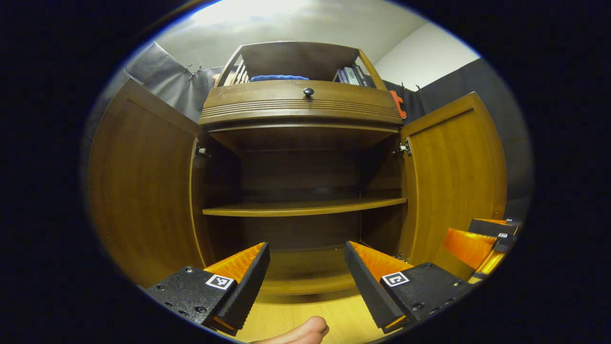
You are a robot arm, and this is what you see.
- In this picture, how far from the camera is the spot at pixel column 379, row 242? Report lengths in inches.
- about 18.7 in
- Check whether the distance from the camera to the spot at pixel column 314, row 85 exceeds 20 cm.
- yes
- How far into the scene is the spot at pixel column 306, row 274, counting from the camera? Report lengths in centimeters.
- about 39.9 cm
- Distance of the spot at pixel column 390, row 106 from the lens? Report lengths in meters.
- about 0.340 m
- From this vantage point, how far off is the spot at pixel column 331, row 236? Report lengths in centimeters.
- about 63.2 cm
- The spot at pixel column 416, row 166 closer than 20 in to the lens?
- yes
